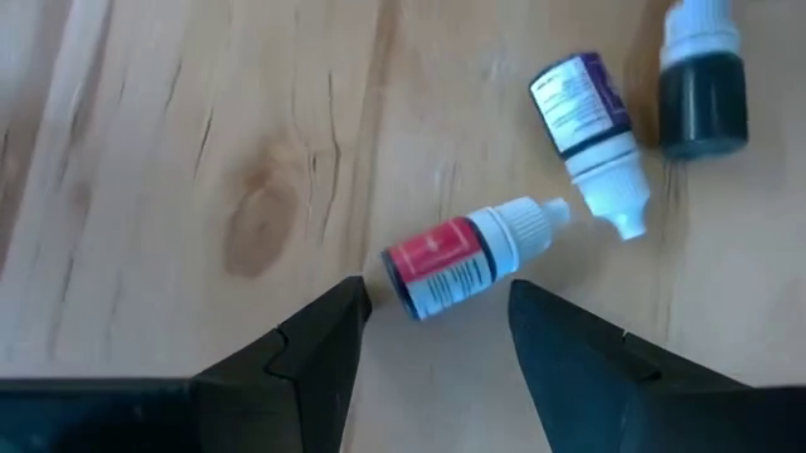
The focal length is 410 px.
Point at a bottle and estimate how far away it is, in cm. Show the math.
Pixel: (446, 264)
Edge pixels: (466, 216), (496, 280)
Apparent size = √((496 − 466)² + (280 − 216)²) = 71 px
Real size ≈ 1.6 cm
Distance = focal length × real size / apparent size = 410 × 1.6 / 71 = 9.2 cm
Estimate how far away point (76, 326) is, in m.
0.104
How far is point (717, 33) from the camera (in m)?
0.101
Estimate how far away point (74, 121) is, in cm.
11.0
